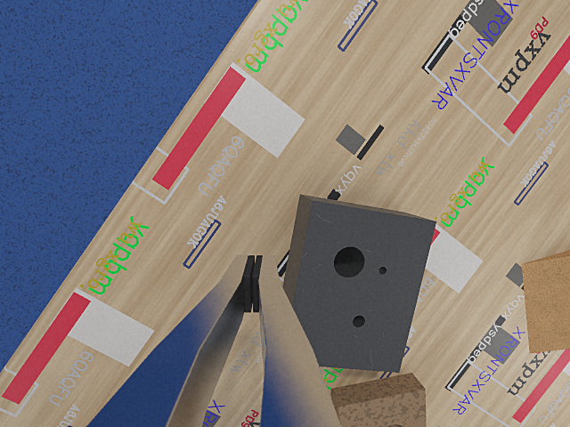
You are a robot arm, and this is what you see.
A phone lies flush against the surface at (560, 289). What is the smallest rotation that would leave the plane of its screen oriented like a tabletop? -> 14 deg
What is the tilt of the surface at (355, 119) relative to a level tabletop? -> 0 deg
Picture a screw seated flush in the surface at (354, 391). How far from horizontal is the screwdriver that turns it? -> 0 deg
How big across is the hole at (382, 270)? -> 0.5 cm
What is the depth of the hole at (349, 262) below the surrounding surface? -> 3.7 cm
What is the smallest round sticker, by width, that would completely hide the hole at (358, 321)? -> 0.9 cm
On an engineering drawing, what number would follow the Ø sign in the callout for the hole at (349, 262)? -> 2.1 cm
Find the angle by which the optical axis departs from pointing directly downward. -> 12 deg
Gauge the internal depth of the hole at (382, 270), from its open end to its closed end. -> 0.4 cm
